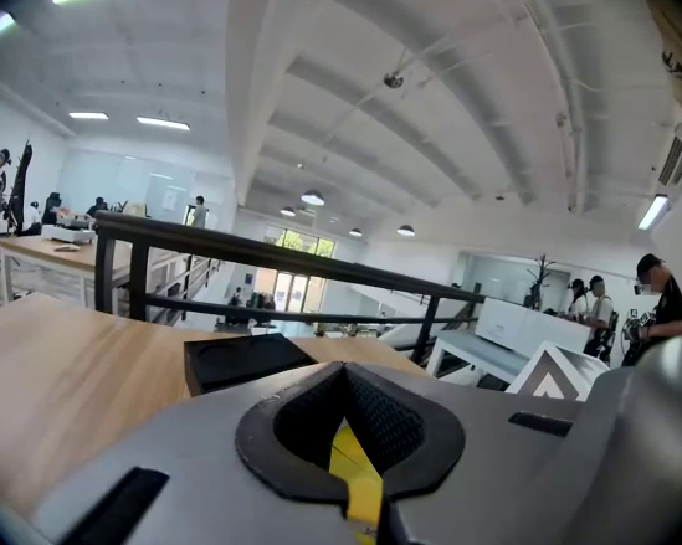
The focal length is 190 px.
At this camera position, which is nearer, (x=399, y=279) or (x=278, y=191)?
(x=399, y=279)

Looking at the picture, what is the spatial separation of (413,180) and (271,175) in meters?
4.711

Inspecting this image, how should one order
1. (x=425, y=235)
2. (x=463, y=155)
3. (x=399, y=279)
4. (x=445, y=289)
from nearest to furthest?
1. (x=399, y=279)
2. (x=445, y=289)
3. (x=463, y=155)
4. (x=425, y=235)

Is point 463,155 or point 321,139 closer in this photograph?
point 463,155

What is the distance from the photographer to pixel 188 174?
3728 millimetres

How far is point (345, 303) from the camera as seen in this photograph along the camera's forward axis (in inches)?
319.89

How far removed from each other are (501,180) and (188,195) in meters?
7.871

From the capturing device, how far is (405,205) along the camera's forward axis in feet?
21.987

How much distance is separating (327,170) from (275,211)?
2.417m

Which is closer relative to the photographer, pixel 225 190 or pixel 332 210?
pixel 225 190

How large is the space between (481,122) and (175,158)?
6.656 metres

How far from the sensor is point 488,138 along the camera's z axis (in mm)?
2234

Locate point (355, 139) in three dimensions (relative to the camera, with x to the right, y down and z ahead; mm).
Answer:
(355, -3095, 3828)

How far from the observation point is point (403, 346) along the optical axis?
3.602 feet

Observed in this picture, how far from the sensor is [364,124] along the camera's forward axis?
3.238 metres

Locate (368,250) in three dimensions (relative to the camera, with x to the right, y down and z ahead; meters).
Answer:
(1.160, -0.950, 7.883)

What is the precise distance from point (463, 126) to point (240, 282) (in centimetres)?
798.3

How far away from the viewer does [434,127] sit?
9.139 feet

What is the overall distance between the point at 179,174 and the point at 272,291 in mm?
5254

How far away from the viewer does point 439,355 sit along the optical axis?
1.016 metres

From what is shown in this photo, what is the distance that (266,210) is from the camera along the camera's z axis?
6.351 meters

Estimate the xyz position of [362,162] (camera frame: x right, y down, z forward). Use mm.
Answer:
(561, -2906, 4500)

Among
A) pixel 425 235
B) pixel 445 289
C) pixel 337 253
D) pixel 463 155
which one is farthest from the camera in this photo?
pixel 337 253
